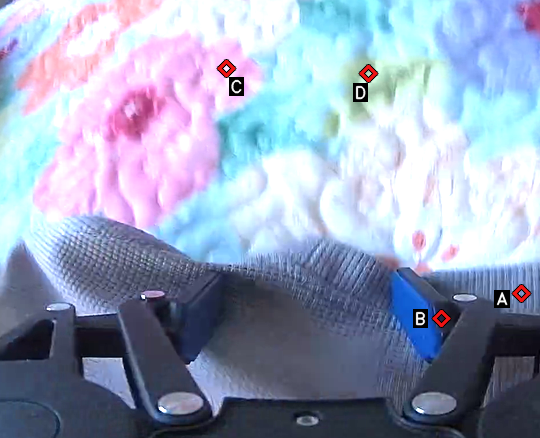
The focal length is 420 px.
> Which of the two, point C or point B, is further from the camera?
point C
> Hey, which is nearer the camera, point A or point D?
point A
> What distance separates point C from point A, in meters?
about 0.205 m
